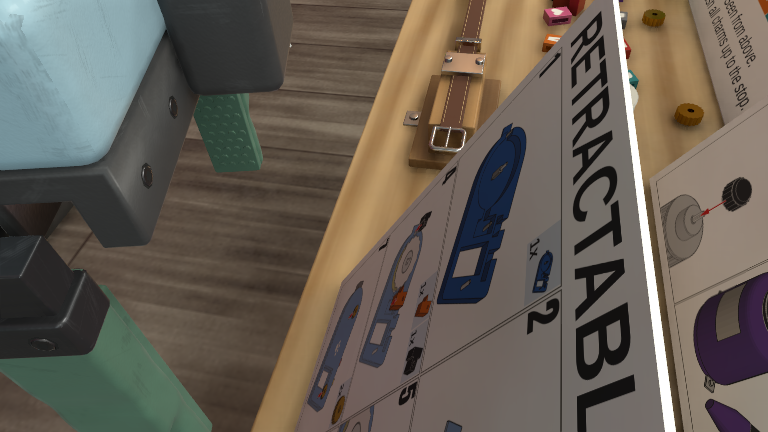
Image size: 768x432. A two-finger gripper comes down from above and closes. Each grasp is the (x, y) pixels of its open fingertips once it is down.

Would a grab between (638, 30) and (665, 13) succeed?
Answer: Yes

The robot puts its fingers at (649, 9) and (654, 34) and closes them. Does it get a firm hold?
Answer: Yes

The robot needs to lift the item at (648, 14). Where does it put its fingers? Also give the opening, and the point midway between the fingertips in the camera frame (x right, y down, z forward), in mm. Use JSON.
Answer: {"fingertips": [[633, 18], [672, 25]], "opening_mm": 47, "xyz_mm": [342, -247, 697]}

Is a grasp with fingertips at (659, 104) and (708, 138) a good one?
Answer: Yes

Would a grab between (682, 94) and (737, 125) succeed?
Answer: No

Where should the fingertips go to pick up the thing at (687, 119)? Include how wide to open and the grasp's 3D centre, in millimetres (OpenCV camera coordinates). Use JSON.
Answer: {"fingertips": [[663, 112], [711, 126]], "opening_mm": 48, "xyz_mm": [315, -101, 569]}

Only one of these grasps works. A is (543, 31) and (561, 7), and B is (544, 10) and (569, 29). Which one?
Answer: B

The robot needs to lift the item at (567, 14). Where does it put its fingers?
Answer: [[541, 9], [557, 31]]

